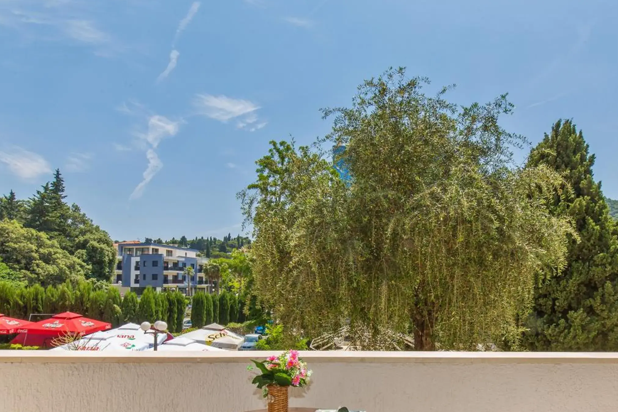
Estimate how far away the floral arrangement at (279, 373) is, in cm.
166.4
